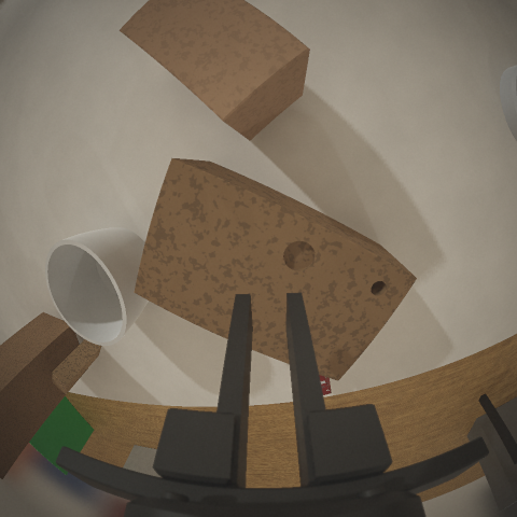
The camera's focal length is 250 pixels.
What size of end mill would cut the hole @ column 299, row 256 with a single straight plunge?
approximately 1.6 centimeters
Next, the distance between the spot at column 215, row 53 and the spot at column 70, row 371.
approximately 30.4 centimeters
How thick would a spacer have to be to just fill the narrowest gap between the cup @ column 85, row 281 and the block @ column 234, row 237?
approximately 1.4 centimeters
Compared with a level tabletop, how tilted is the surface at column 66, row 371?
approximately 90°
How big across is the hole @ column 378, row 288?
approximately 0.9 centimeters
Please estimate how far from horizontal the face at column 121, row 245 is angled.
approximately 84°
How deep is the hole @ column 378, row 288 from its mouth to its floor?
approximately 0.9 centimeters
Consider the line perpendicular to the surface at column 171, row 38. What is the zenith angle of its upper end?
approximately 0°
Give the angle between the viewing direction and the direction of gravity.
approximately 21°
